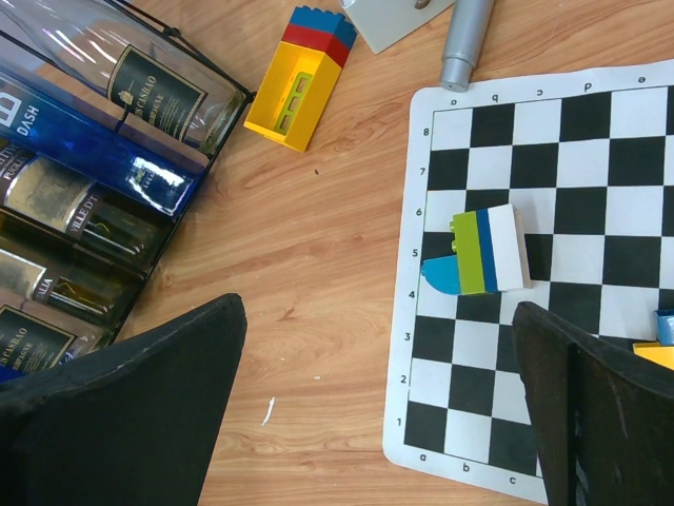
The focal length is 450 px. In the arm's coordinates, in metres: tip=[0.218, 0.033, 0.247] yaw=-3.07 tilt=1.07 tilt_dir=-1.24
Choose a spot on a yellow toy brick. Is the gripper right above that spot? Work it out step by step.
Yellow toy brick: pixel (273, 116)
Spot straight below the gripper: (518, 308)
Offset right in the image ~ -0.253 m
Offset up in the image ~ 0.212 m
Image right, in the arm's axes = (cos(yaw), sin(yaw)) = (cos(-3.07), sin(-3.07)) = (-0.997, -0.072)
Image up, in the arm's axes = (-sin(yaw), cos(yaw)) = (0.072, -0.997)
Move = offset right * image right + offset up * image up = -0.253 * (-0.997, -0.072) + 0.212 * (0.072, -0.997) = (0.268, -0.193) m
Goal = tip + move = (0.218, 0.033) + (0.268, -0.193) = (0.486, -0.160) m
Distance to move = sqrt(0.268**2 + (-0.193)**2) = 0.330 m
Lined up (within 0.02 m)? 0.330 >= 0.02, so no
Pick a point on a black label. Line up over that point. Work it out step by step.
Black label: pixel (149, 90)
Spot straight below the gripper: (518, 308)
Offset right in the image ~ -0.323 m
Offset up in the image ~ 0.215 m
Image right, in the arm's axes = (cos(yaw), sin(yaw)) = (cos(-3.07), sin(-3.07)) = (-0.997, -0.072)
Image up, in the arm's axes = (-sin(yaw), cos(yaw)) = (0.072, -0.997)
Move = offset right * image right + offset up * image up = -0.323 * (-0.997, -0.072) + 0.215 * (0.072, -0.997) = (0.338, -0.191) m
Goal = tip + move = (0.218, 0.033) + (0.338, -0.191) = (0.556, -0.158) m
Distance to move = sqrt(0.338**2 + (-0.191)**2) = 0.388 m
Lined up before moving (within 0.02 m)? 0.388 >= 0.02, so no
